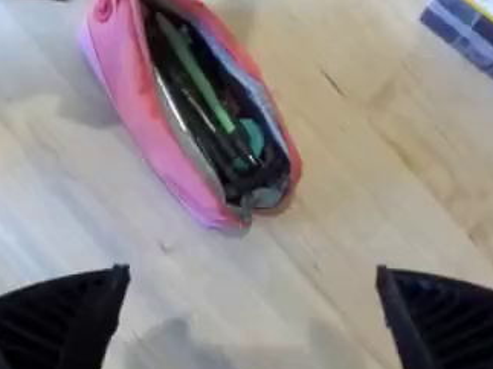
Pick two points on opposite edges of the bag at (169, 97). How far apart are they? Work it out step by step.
Actual span ≈ 11.2 cm
Endpoints: (124, 123), (248, 54)
Apparent span = √((248 - 124)² + (123 - 54)²) = 142 px
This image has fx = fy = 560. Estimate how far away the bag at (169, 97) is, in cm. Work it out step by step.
Distance from the camera = focal length · actual span / apparent span = 560 · 11.2 / 142 = 44.2 cm
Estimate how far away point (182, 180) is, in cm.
42.7
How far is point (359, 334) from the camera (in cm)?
47.5
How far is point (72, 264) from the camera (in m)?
0.457
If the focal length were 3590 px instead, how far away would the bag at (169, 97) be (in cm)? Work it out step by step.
Distance from the camera = focal length · actual span / apparent span = 3590 · 11.2 / 142 = 283.2 cm
